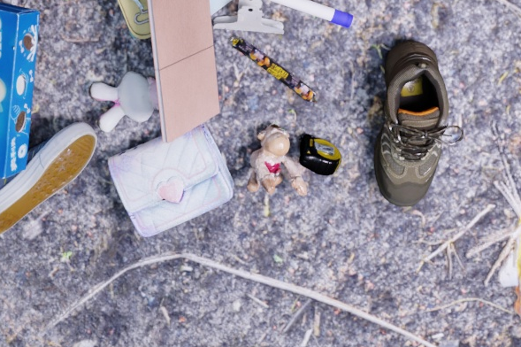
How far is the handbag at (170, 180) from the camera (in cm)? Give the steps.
Opposite edges: (121, 201), (223, 157)
Physical span ~ 16.3 cm
Span in the image = sqrt((223 - 121)**2 + (201 - 157)**2) = 111 px
Focal length ~ 810 px
Distance = focal length * physical span / span in the image = 810 * 16.3 / 111 = 118.9 cm
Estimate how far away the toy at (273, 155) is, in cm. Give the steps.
Opposite edges: (271, 124), (271, 194)
Physical span ~ 10.1 cm
Span in the image = 194 - 124 = 70 px
Distance = focal length * physical span / span in the image = 810 * 10.1 / 70 = 116.9 cm
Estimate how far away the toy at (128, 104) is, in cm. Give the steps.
Opposite edges: (92, 98), (155, 80)
Physical span ~ 9.5 cm
Span in the image = sqrt((155 - 92)**2 + (98 - 80)**2) = 66 px
Distance = focal length * physical span / span in the image = 810 * 9.5 / 66 = 116.6 cm
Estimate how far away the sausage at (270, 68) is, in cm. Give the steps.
Opposite edges: (232, 37), (316, 100)
Physical span ~ 15.2 cm
Span in the image = sqrt((316 - 232)**2 + (100 - 37)**2) = 105 px
Distance = focal length * physical span / span in the image = 810 * 15.2 / 105 = 117.3 cm
